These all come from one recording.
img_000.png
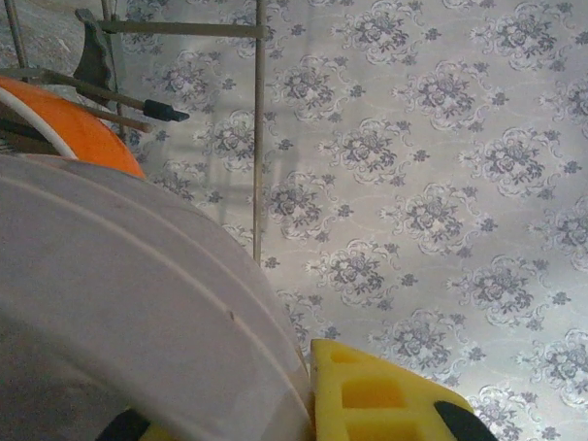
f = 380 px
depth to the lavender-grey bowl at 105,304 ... 5 cm.
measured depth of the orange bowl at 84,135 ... 14 cm.
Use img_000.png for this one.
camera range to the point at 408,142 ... 36 cm.
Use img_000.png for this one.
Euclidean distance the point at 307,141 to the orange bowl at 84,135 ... 25 cm.
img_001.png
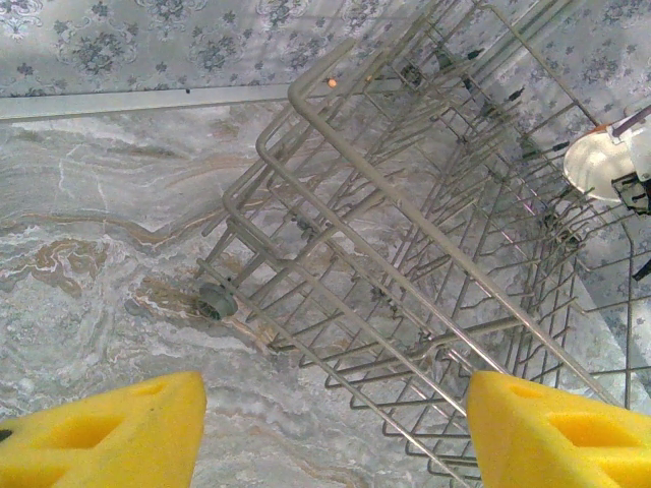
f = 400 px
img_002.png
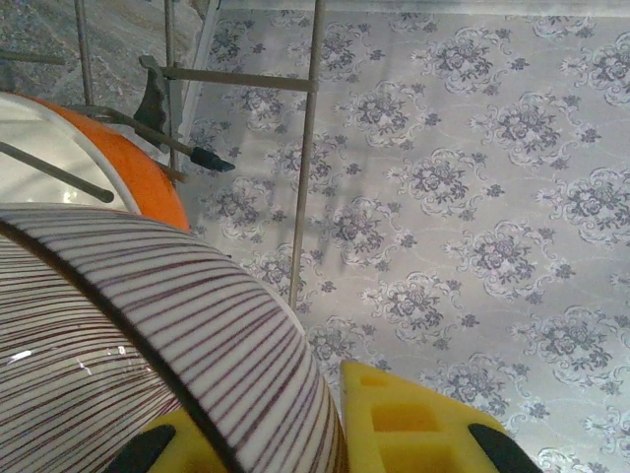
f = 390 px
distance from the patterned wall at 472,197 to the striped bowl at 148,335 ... 34 cm.
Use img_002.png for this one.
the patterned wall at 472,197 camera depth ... 34 cm.
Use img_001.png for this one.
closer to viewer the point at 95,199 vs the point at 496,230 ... The point at 95,199.
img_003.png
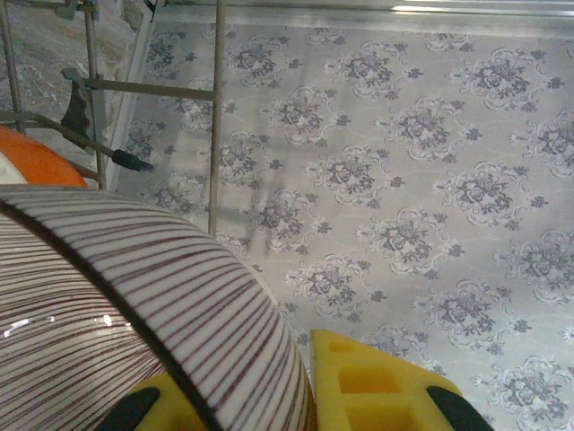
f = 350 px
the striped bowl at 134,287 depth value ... 5 cm.
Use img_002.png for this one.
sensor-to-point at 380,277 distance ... 36 cm.
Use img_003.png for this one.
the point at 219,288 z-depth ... 6 cm.
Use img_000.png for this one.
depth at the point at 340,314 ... 36 cm.
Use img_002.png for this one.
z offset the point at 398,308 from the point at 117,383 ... 22 cm.
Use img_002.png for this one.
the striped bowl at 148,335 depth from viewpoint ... 5 cm.
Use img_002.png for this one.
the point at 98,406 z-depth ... 12 cm.
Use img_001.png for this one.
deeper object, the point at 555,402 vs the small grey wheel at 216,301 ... The small grey wheel at 216,301.
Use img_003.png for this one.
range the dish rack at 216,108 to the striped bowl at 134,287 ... 16 cm.
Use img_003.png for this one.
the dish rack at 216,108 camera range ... 19 cm.
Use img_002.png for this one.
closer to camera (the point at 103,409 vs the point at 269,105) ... The point at 103,409.
